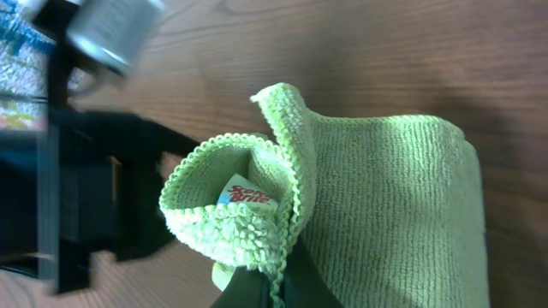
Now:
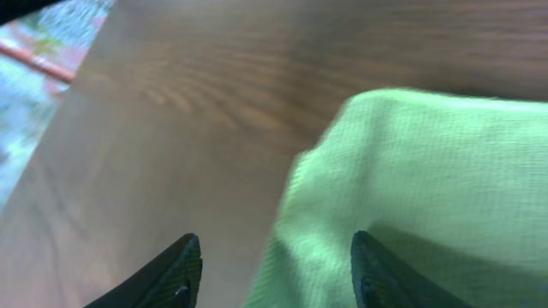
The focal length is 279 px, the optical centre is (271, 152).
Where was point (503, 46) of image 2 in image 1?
[324, 101]
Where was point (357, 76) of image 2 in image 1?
[254, 125]
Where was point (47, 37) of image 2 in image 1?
[17, 112]
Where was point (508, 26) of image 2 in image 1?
[326, 89]
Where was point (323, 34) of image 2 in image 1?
[235, 99]
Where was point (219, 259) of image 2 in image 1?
[173, 269]
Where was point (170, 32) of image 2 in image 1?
[131, 102]
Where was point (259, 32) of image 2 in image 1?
[195, 99]
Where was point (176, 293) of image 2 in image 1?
on the gripper
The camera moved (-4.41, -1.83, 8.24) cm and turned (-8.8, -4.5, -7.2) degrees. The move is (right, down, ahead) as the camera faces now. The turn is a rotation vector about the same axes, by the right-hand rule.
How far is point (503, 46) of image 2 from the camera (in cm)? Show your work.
Same point in image 1: (324, 101)
Lens distortion: small
Corrected for the turn = (324, 101) rotated by (8.8, 4.5, 7.2) degrees = (359, 63)
Parallax in x = 359 - 503 = -144 px
Pixels from centre = 359 - 271 = 88 px
Depth = (focal length · move right - pixels from centre · move ahead) / parallax = (279 · (-4.41) - 88 · 8.24) / (-144) = (-1230.39 - 725.12) / (-144) = -1955.51 / (-144) = 13.6 cm
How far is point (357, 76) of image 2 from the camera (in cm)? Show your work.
Same point in image 1: (254, 125)
Lens distortion: small
Corrected for the turn = (254, 125) rotated by (8.8, 4.5, 7.2) degrees = (282, 80)
Parallax in x = 282 - 357 = -75 px
Pixels from centre = 282 - 271 = 11 px
Depth = (focal length · move right - pixels from centre · move ahead) / parallax = (279 · (-4.41) - 11 · 8.24) / (-75) = (-1230.39 - 90.64) / (-75) = -1321.03 / (-75) = 17.6 cm
